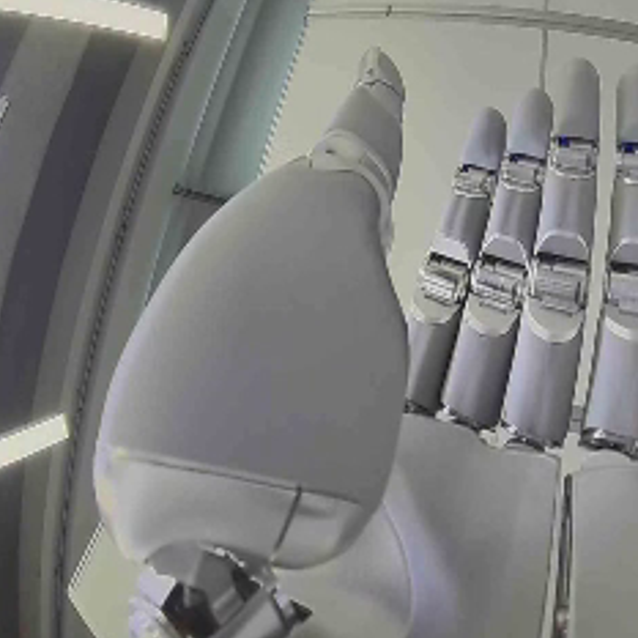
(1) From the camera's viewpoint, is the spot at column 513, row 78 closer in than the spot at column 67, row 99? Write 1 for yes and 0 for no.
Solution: 1
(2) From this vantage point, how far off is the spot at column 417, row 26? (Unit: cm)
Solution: 98.8
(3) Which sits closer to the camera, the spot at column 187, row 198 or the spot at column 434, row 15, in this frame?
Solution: spot at column 434, row 15
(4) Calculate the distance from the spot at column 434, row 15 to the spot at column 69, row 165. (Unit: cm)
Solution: 181.5
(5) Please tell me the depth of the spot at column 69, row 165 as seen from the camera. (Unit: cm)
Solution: 163.8
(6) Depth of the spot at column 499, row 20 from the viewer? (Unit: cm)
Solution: 84.3
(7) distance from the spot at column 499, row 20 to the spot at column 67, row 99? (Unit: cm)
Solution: 200.0
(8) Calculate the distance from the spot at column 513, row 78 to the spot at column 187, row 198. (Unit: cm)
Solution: 159.0
